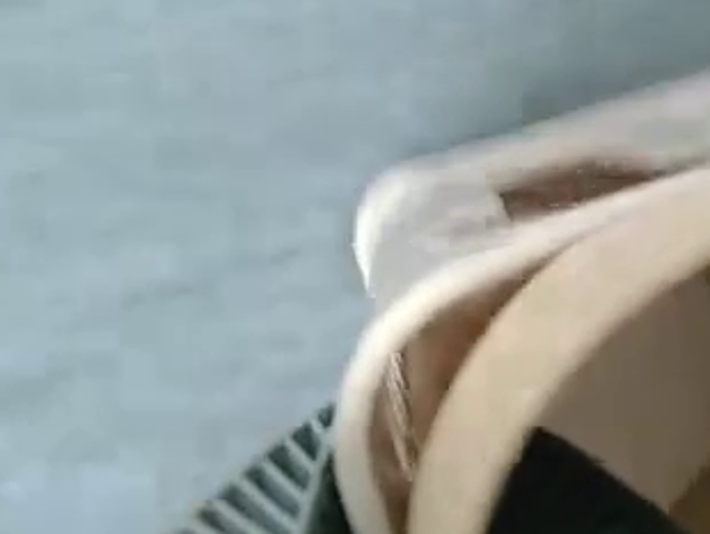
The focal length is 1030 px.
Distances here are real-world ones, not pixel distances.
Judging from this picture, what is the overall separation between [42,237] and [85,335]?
0.027 m

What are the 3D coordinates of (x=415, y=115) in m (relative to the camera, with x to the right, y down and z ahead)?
(0.015, -0.037, 0.256)

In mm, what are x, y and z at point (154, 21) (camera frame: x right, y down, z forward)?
(-49, -60, 261)

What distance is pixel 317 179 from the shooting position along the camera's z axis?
259mm

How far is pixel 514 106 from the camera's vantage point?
9.94 inches

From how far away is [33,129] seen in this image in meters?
0.265

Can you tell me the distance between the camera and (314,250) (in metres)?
0.261

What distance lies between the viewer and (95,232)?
266 millimetres

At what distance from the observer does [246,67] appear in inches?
10.21

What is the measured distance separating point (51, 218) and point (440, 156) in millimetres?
97

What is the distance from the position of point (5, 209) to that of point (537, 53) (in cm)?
13.6

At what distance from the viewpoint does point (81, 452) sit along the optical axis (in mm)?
268

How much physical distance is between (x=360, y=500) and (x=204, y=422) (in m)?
0.154

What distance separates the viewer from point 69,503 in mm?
269

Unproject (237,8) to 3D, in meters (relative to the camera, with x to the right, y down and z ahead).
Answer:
(-0.029, -0.064, 0.258)

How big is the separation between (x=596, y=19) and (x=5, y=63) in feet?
0.475

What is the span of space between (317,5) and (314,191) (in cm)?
4.6

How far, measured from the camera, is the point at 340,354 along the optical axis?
26.2cm
